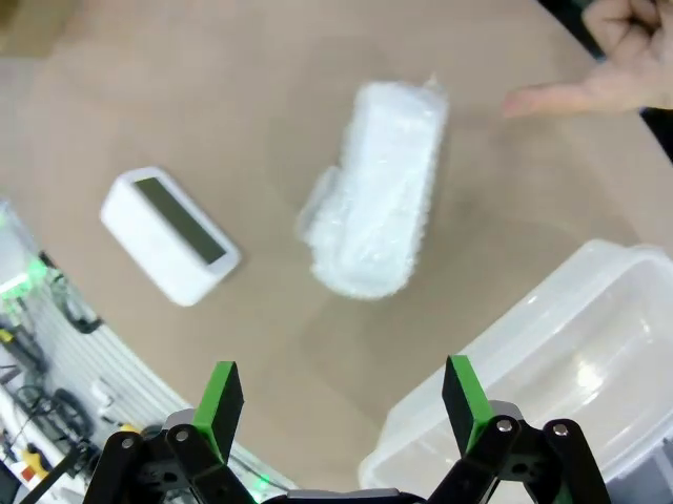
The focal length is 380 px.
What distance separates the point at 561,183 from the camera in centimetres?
29.7

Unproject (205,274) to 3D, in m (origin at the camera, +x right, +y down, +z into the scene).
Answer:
(-0.113, 0.012, 0.319)

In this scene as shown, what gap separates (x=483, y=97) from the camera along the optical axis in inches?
11.41

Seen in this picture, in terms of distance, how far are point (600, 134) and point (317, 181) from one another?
0.27 metres

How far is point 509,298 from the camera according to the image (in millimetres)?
339

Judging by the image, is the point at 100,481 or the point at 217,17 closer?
the point at 100,481

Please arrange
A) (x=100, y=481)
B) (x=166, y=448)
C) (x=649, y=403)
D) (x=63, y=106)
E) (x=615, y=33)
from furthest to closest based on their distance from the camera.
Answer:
1. (x=63, y=106)
2. (x=649, y=403)
3. (x=615, y=33)
4. (x=166, y=448)
5. (x=100, y=481)

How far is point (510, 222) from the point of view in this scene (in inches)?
12.52

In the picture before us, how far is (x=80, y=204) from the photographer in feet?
1.33

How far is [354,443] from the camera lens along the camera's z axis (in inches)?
16.99

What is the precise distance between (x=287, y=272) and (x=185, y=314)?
14.3cm

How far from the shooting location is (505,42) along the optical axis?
27.0cm

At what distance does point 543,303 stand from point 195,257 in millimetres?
299

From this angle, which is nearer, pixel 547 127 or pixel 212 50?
pixel 547 127

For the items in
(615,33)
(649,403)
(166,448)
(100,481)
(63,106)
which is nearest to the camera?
(100,481)

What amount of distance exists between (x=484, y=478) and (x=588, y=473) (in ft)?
0.09

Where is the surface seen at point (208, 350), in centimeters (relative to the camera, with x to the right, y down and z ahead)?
(-15.1, 10.6, 42.7)

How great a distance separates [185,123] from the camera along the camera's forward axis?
348 mm

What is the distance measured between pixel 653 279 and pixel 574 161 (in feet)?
0.41

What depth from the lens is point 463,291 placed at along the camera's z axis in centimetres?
34.7

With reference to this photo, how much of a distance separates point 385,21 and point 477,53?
84 mm

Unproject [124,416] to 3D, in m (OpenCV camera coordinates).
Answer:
(-0.475, 0.350, 0.720)
